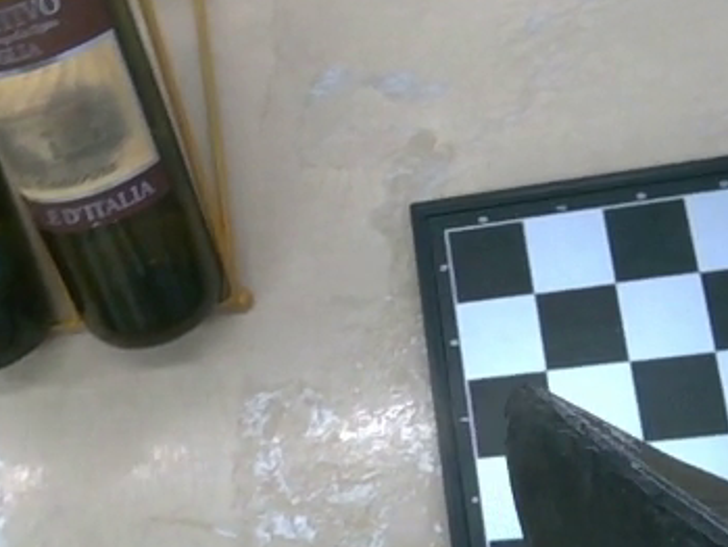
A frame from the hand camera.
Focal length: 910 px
Input: Is the point at (288, 479) at a shallower depth than the point at (53, 168)?
Output: nope
Input: Could you work out the distance between the point at (372, 372) and the point at (53, 168)? (in centimeters) Answer in a sentence.
Output: They're about 18.2 cm apart.
Input: How far apart, point to point, are the point at (288, 479) and the point at (324, 422)? (in centimeters) Tell me briefly.
Output: ~3.3 cm
Input: Which sits in front relative to the camera, the point at (449, 76) or the point at (44, 51)? Answer in a sentence.
Output: The closer one is the point at (44, 51).
